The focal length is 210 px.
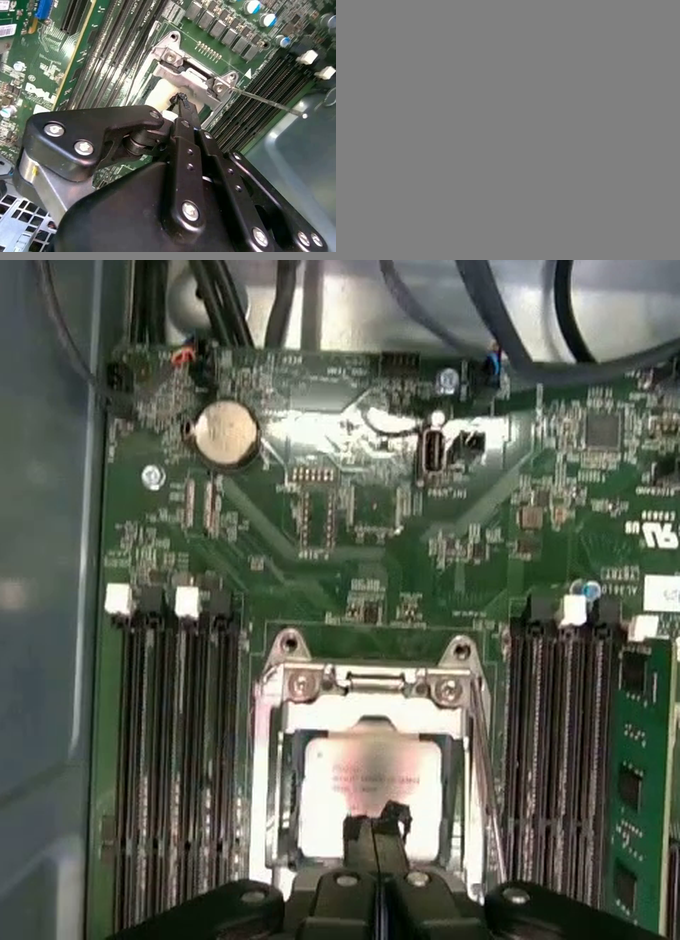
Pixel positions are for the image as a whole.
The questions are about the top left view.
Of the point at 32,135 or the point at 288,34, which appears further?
the point at 288,34

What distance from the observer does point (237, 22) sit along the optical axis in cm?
14.8

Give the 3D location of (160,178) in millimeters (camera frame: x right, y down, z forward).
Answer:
(-3, 21, 82)

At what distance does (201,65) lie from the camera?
0.16 m

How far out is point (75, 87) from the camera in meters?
0.17

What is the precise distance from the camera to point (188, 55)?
159mm

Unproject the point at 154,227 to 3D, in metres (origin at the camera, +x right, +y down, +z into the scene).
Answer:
(-0.004, 0.031, 0.062)

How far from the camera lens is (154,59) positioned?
0.16 meters

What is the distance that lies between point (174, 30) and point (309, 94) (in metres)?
0.12

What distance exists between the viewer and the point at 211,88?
170 mm

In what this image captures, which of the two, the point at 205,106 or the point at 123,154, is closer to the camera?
the point at 123,154

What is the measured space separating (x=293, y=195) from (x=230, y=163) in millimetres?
77

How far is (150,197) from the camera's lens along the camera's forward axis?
7.1 cm

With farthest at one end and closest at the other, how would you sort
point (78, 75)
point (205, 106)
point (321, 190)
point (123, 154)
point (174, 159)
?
point (205, 106) > point (78, 75) > point (321, 190) > point (123, 154) > point (174, 159)

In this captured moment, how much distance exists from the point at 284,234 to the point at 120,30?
0.504ft

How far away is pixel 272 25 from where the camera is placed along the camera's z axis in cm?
14.1

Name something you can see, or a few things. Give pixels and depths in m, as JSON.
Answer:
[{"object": "thin metal lever", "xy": [265, 100], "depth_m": 0.128}]

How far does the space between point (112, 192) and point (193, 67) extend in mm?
121
